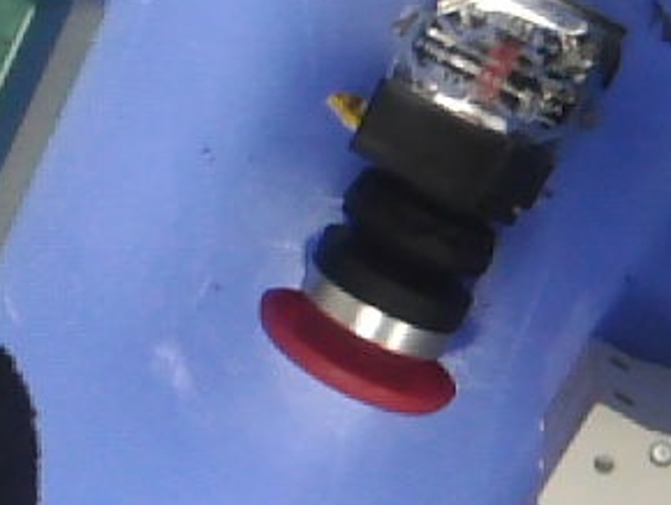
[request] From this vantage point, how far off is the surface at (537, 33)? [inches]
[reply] about 7.2 in
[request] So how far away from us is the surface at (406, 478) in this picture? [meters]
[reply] about 0.234 m
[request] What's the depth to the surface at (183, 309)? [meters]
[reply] about 0.236 m
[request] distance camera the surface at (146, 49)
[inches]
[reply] about 8.9 in
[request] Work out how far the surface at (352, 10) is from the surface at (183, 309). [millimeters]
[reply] about 70 mm
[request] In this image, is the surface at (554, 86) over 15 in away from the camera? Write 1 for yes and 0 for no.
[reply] 0
